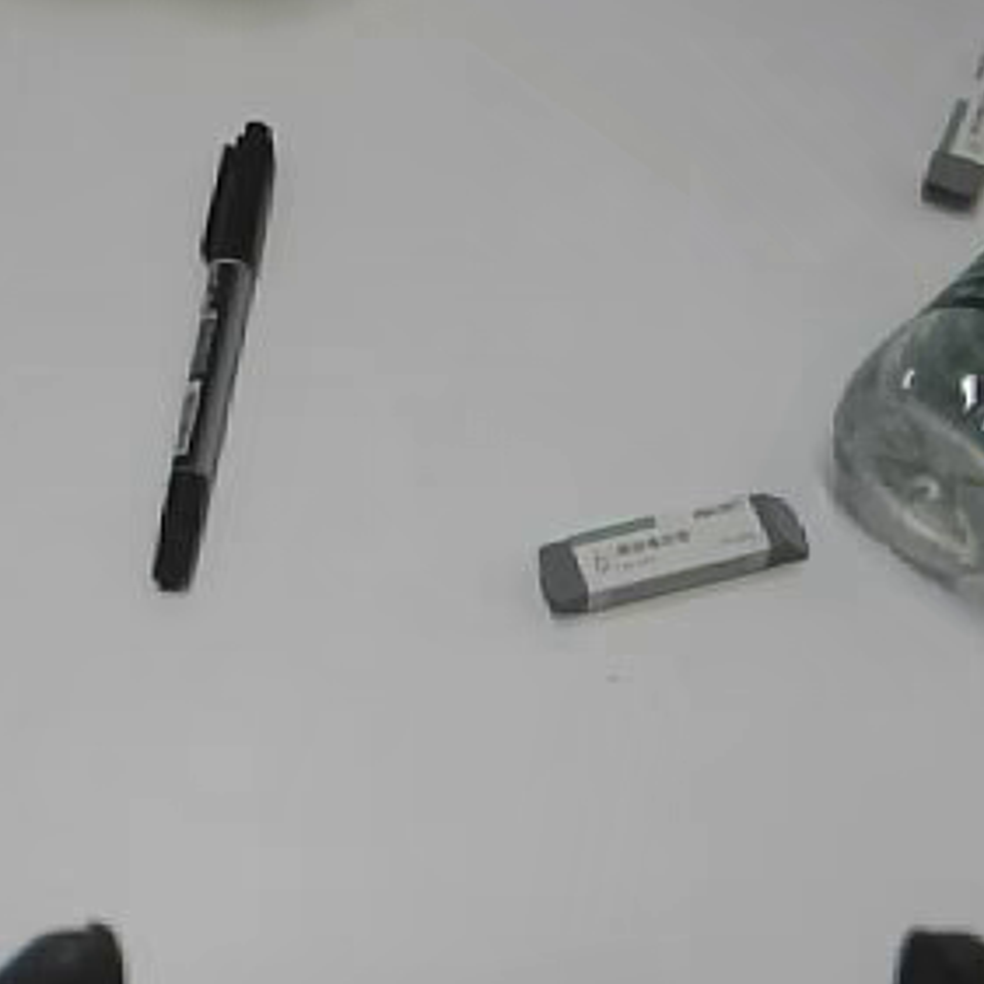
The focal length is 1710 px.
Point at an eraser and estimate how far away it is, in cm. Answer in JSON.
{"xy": [642, 558], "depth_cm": 39.0}
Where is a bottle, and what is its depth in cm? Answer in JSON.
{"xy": [982, 428], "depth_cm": 36.6}
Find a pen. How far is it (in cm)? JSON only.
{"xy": [243, 180], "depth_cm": 44.0}
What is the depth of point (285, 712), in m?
0.372
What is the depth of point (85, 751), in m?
0.365
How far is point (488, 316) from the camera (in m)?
0.436
